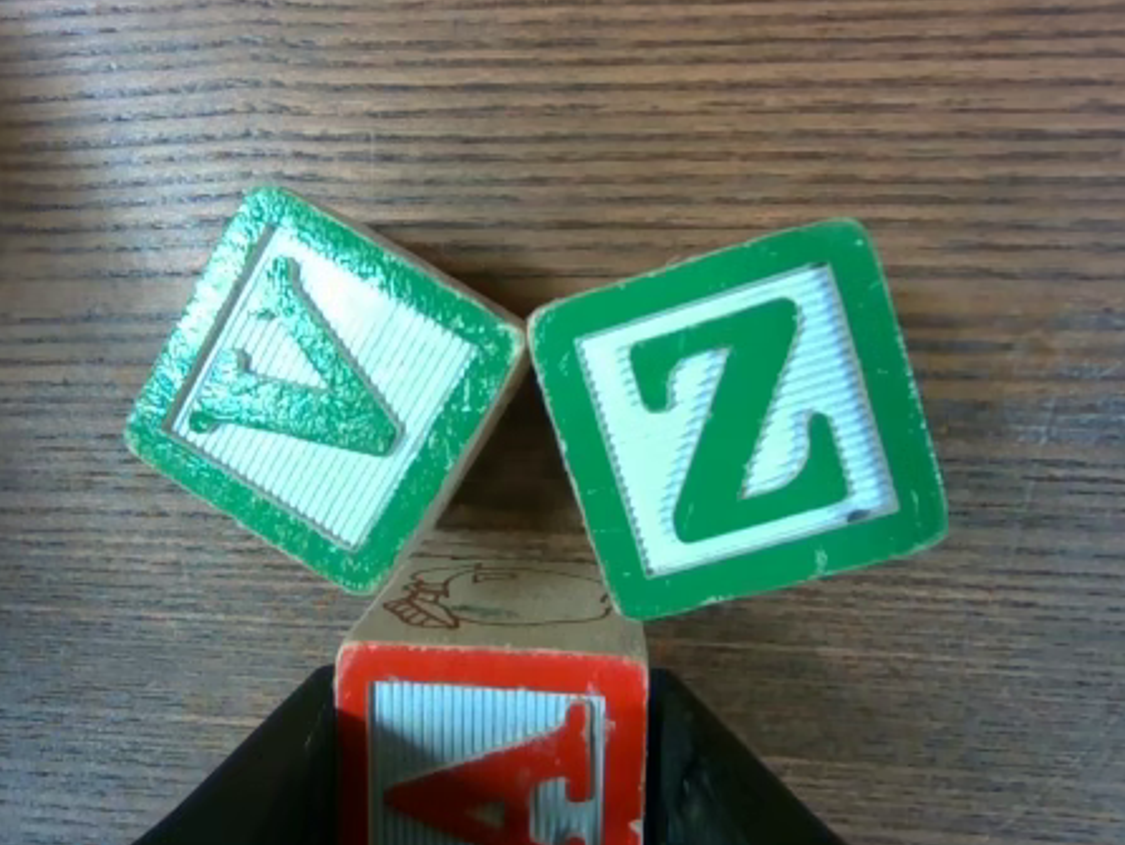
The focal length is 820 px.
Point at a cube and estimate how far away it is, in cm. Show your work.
Location: (725, 374)
Opposite edges: (570, 474), (908, 373)
Apparent size = √((908 − 570)² + (474 − 373)²) = 353 px
Real size ≈ 3.1 cm
Distance from the camera = focal length × real size ÷ apparent size = 820 × 3.1 ÷ 353 = 7.2 cm
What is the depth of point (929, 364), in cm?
9.9
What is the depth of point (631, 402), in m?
0.07
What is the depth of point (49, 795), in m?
0.12
